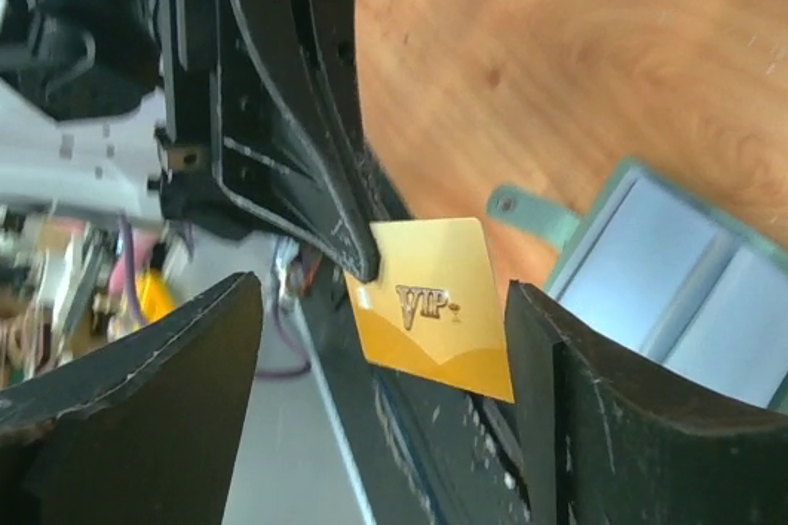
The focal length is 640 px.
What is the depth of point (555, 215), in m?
0.348
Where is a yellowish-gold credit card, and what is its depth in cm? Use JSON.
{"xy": [428, 309], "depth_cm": 20.3}
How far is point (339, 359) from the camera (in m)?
0.502
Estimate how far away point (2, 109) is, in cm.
34.5
